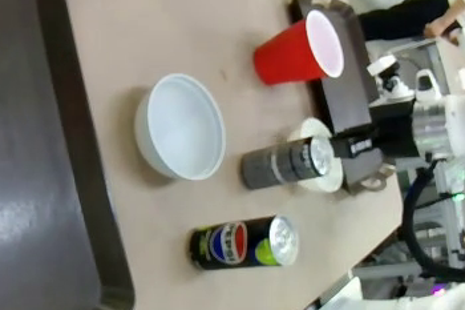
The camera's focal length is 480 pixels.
<question>Tell me if the dark can @ <266, 240> would slide into a 0.08 m opening without touching the sides.</question>
<answer>Yes.</answer>
<question>Find the distance between the red cup @ <302, 53> and the white bowl @ <181, 139>. Measure in meters. Digits only.</question>
<answer>0.221</answer>
<question>I'm curious how wide the red cup @ <302, 53> is. Measure in meters. Digits only.</question>
<answer>0.081</answer>
<question>Which one is farther, camera-wise: the white bowl @ <181, 139> or the dark can @ <266, 240>?</question>
<answer>white bowl</answer>
